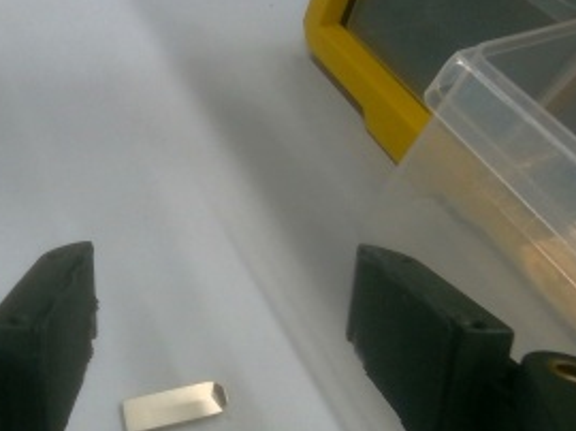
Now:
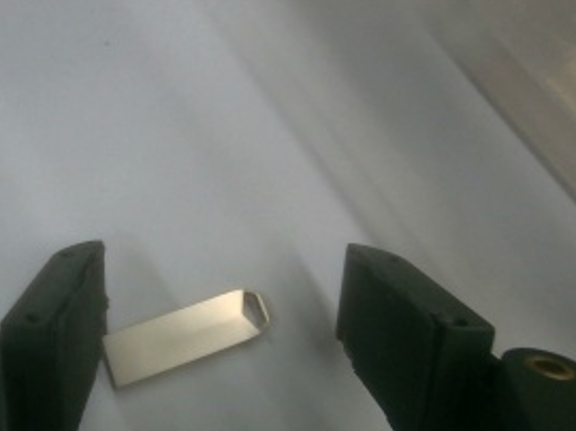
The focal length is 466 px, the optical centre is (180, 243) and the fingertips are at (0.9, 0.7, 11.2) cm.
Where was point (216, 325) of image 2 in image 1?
[195, 402]
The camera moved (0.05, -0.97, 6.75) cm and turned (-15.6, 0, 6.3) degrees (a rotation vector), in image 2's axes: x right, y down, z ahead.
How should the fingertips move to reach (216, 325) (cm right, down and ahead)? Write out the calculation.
Same point in image 1: (195, 402)
Lens distortion: small
Corrected for the turn = (195, 402) rotated by (15.6, 0, -6.3) degrees = (204, 267)
Disparity in y = 267 - 325 = -58 px
Pixels from centre = 267 - 243 = 24 px
Depth = (focal length · move down - pixels from centre · move ahead) / disparity = (466 · (-0.97) - 24 · 6.75) / (-58) = (-452.02 - 162) / (-58) = -614.02 / (-58) = 10.6 cm
Right of the camera = (x - centre x) · depth / focal length = (216 - 180) · 10.6 / 466 = 0.8 cm
Down from the camera = (y - centre y) · depth / focal length = (325 - 243) · 10.6 / 466 = 1.9 cm
Offset = (right, down, depth) - fingertips = (0.8, 1.9, 10.6) - (0.9, 0.7, 11.2) = (-0.1, 1.2, -0.6) cm
Between the fingers? yes
